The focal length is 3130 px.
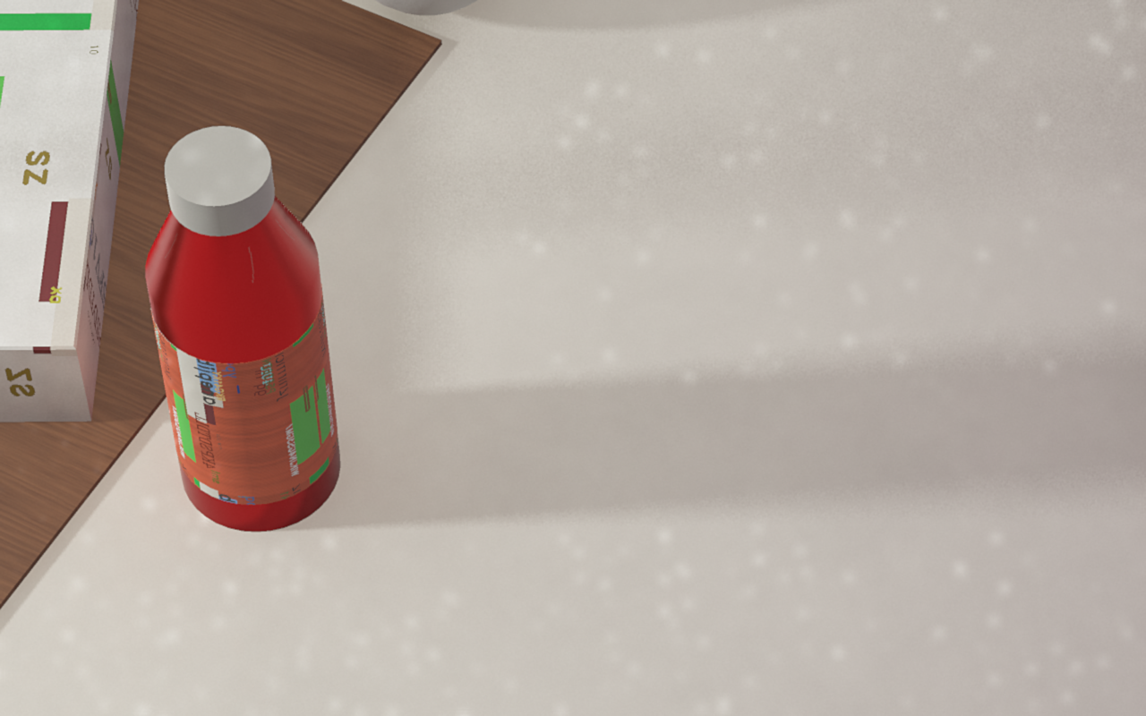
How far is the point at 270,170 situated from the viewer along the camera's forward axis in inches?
34.75

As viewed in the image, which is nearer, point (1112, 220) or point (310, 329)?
point (310, 329)

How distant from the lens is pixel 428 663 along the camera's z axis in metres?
0.951

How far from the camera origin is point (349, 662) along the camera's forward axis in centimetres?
95.1

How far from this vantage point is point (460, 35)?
3.648ft

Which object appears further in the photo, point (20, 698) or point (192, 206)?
point (20, 698)

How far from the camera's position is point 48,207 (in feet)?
3.311

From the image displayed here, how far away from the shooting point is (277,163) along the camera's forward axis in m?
1.072

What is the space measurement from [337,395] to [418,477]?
0.043 metres

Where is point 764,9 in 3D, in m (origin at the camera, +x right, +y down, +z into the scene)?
(0.068, -0.125, 1.119)

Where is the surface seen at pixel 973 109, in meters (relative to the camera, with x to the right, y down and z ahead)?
(0.139, -0.086, 1.089)

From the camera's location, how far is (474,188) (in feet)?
3.503

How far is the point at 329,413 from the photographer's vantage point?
3.158 ft

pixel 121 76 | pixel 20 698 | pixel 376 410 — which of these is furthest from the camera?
pixel 121 76

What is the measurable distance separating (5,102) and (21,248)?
0.064 m

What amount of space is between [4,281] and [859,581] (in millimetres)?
285
